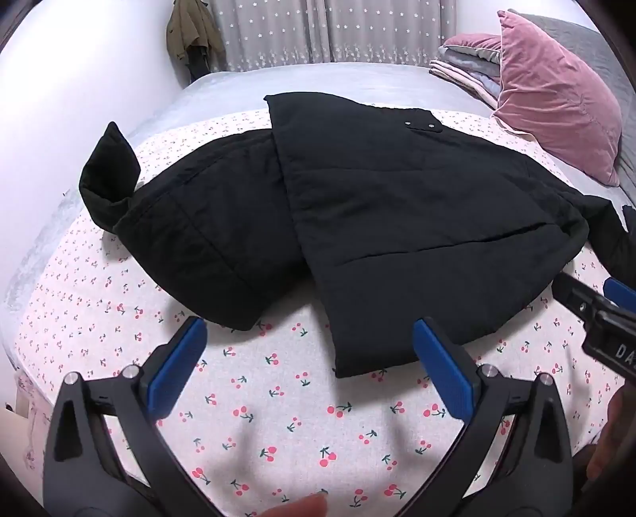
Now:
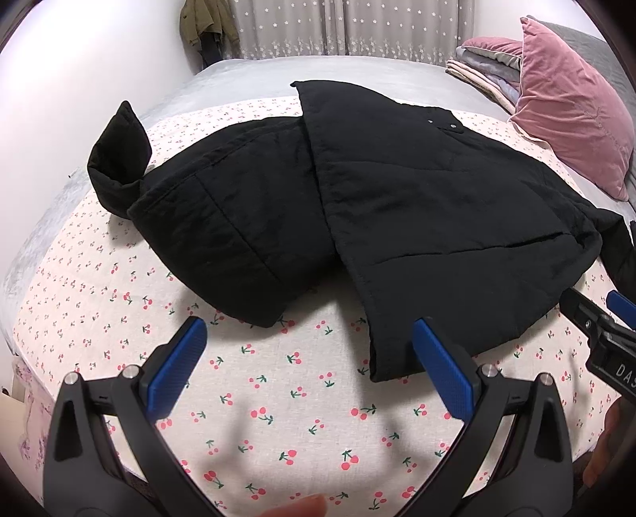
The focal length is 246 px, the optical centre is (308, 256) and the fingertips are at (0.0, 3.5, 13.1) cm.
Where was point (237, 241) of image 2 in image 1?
[208, 250]
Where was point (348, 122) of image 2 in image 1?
[314, 132]
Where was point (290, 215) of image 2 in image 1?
[257, 224]
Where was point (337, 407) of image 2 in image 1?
[313, 404]
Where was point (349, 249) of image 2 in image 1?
[314, 252]
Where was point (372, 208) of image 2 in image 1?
[339, 213]
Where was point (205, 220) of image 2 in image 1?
[180, 232]
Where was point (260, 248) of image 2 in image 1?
[228, 256]
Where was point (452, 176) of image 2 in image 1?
[423, 175]
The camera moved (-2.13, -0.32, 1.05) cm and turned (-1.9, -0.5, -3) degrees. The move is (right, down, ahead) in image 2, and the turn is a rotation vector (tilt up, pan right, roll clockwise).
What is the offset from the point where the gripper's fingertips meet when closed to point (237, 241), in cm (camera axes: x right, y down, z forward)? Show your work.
In image 1: (208, 250)
Lens distortion: too large to triangulate
Depth ≈ 14.4 cm
Right of the camera = (x - centre x) * depth / focal length = (237 - 308) * 14.4 / 246 = -4.2 cm
Down from the camera = (y - centre y) * depth / focal length = (241 - 256) * 14.4 / 246 = -0.9 cm
Offset = (right, down, depth) - fingertips = (-4.2, -0.9, 14.4) - (0.0, 3.5, 13.1) = (-4.2, -4.4, 1.3) cm
Would the fingertips close on that exact spot? no
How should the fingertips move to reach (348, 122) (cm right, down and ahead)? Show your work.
In image 1: (314, 132)
Lens distortion: too large to triangulate
Depth ≈ 19.4 cm
Right of the camera ≈ 3.6 cm
Down from the camera ≈ -12.0 cm
Offset = (right, down, depth) - fingertips = (3.6, -12.0, 19.4) - (0.0, 3.5, 13.1) = (3.6, -15.5, 6.3) cm
Would the fingertips close on that exact spot? no
